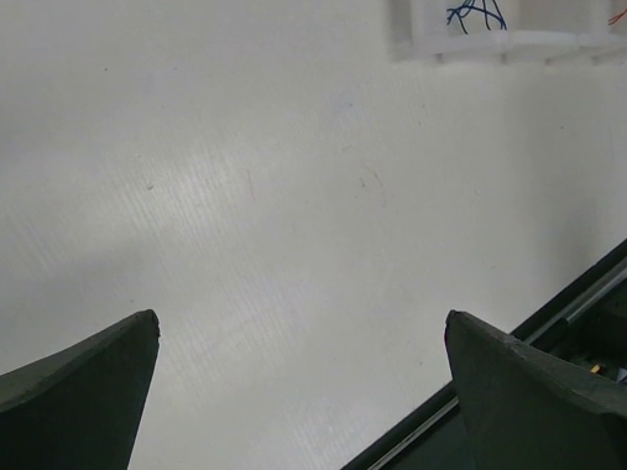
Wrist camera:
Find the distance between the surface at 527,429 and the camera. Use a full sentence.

Looking through the camera, the surface at 527,429 is about 9 cm away.

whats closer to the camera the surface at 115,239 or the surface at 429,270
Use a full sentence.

Out of the surface at 115,239 and the surface at 429,270, closest to the camera is the surface at 115,239.

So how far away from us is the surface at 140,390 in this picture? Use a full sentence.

From the look of it, the surface at 140,390 is 13 cm from the camera.

